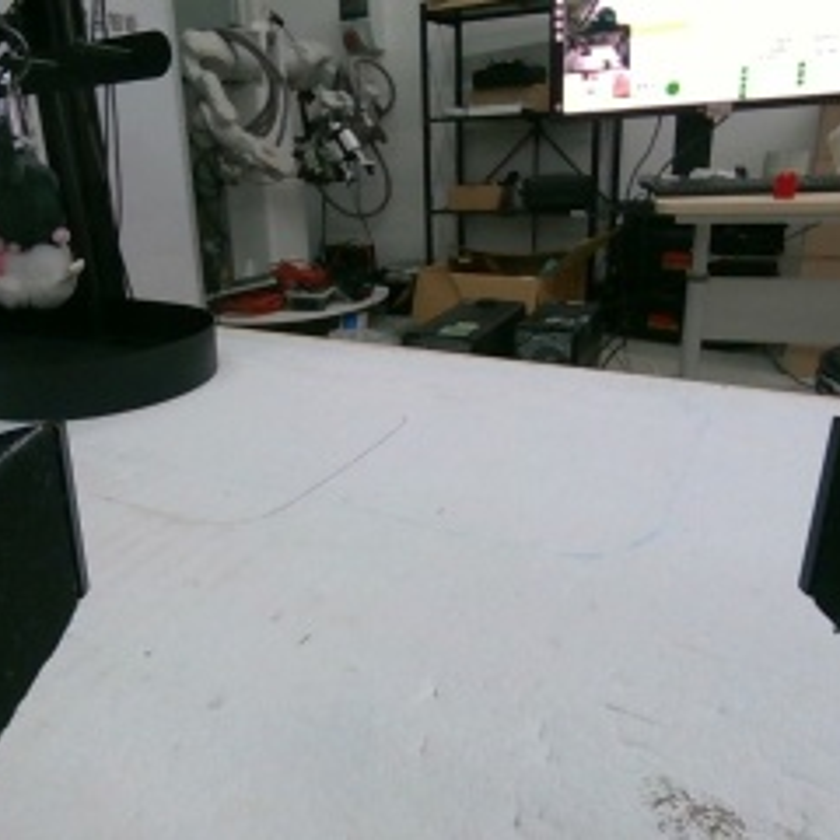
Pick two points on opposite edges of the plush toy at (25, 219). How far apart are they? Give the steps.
True size ≈ 12.0 cm
Opposite edges: (6, 119), (42, 305)
Size in pixels = √((42 − 6)² + (305 − 119)²) = 189 px
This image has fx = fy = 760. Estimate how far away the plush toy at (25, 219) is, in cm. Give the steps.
Depth = focal length × true size / size in pixels = 760 × 12.0 / 189 = 48.3 cm
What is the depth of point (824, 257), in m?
2.06
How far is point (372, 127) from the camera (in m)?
3.25
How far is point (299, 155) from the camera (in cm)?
305.8
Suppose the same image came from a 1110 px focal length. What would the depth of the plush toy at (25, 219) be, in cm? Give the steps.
Depth = focal length × true size / size in pixels = 1110 × 12.0 / 189 = 70.5 cm
